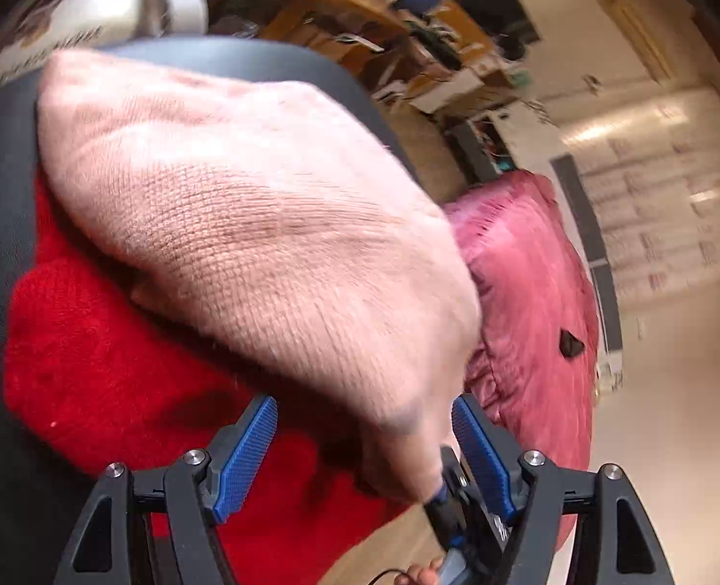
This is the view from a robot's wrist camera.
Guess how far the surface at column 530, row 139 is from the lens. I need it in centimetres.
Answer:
~197.4 centimetres.
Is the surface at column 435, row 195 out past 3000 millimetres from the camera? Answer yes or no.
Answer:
No.
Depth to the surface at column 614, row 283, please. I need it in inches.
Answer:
~79.4 inches.
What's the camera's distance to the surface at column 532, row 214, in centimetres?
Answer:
~114.6 centimetres.
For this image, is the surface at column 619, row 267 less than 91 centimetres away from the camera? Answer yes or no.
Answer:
No.
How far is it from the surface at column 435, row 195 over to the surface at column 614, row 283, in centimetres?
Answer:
~194.8 centimetres.
